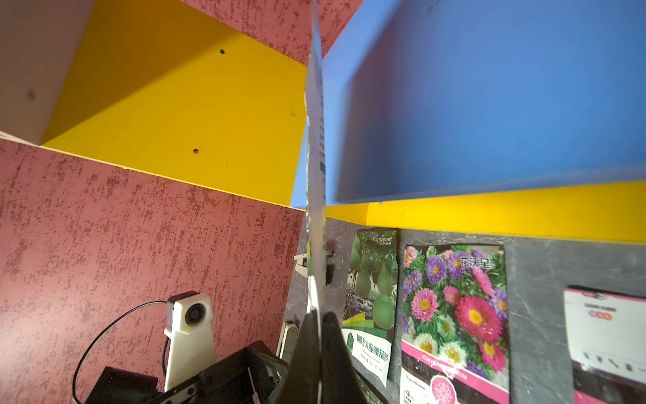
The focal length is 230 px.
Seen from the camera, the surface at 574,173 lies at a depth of 65 mm.
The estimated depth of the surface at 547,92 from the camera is 74 mm.
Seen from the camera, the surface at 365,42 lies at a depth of 205 mm.
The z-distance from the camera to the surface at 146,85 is 254 mm.
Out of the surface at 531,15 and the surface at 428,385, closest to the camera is the surface at 531,15.
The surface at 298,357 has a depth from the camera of 71 mm.
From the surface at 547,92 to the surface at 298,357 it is 114 mm.
